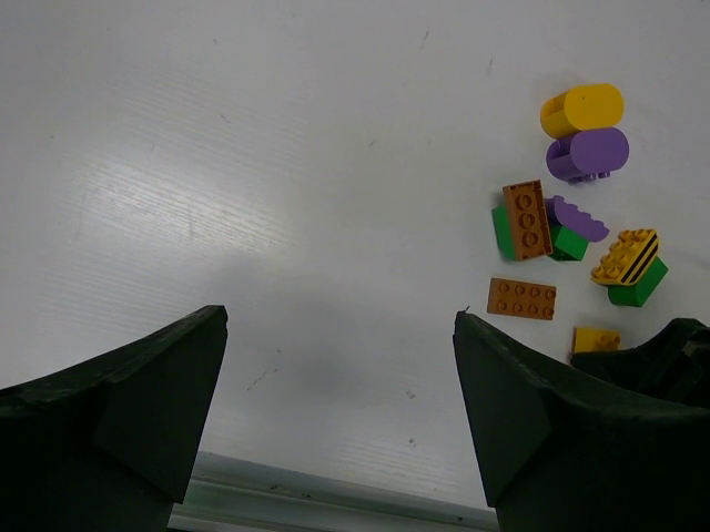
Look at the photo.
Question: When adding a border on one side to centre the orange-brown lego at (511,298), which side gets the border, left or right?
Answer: right

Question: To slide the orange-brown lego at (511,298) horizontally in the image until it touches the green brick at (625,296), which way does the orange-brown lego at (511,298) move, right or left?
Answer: right

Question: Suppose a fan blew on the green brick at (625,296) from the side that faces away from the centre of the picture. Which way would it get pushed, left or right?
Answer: left

